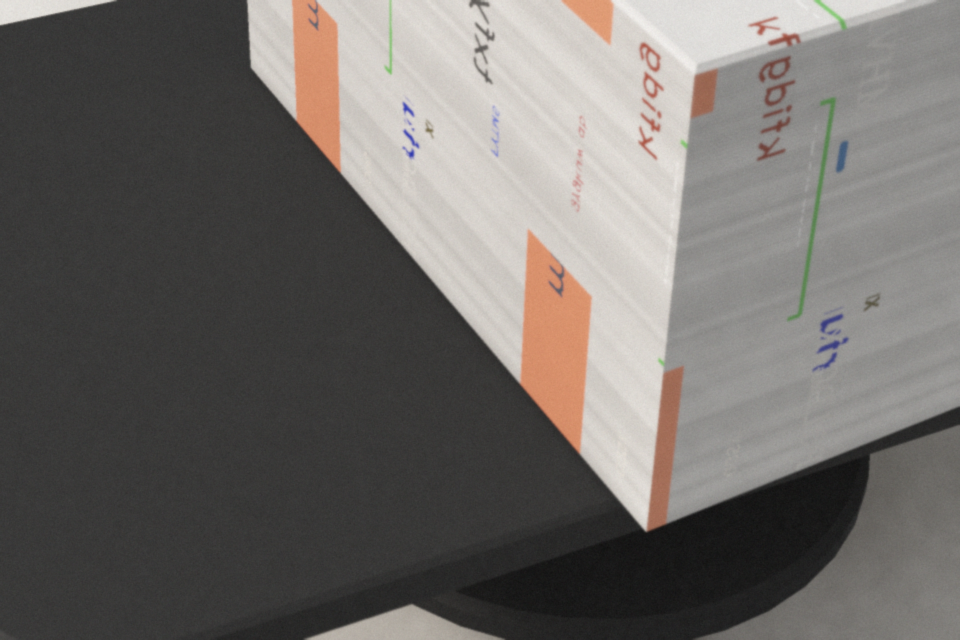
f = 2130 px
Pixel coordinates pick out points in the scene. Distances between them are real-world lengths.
Work out how far the spot at (438, 300) is from the spot at (78, 385). Answer: About 58 mm
does the camera sit more than 980 mm from the spot at (237, 24) Answer: No
Which has the larger distance to the camera, the spot at (935, 217) or the spot at (438, 300)? Answer: The spot at (438, 300)
distance camera the spot at (431, 498) Answer: About 302 mm
depth from camera for the spot at (593, 609) Answer: About 371 mm
What depth would a depth sensor at the camera report for the spot at (78, 385)? Answer: About 319 mm
